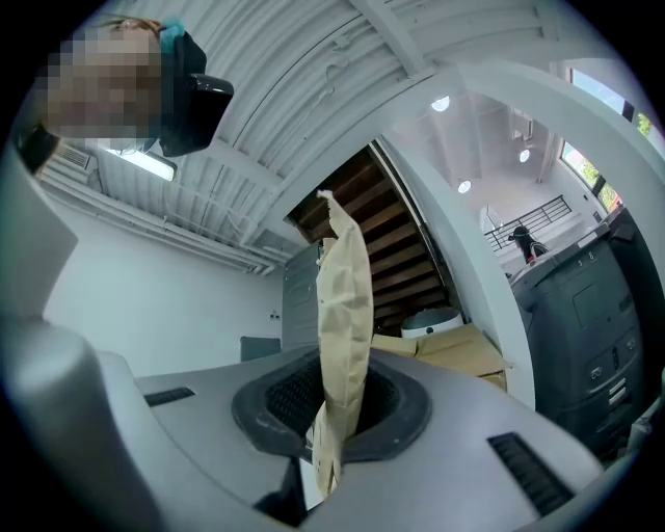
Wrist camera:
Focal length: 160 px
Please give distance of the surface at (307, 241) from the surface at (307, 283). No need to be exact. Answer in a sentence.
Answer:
My estimate is 123 cm.
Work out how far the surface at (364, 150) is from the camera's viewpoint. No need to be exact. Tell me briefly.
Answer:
137 cm or so.
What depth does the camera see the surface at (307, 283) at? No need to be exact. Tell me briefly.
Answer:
Somewhere near 115 cm.
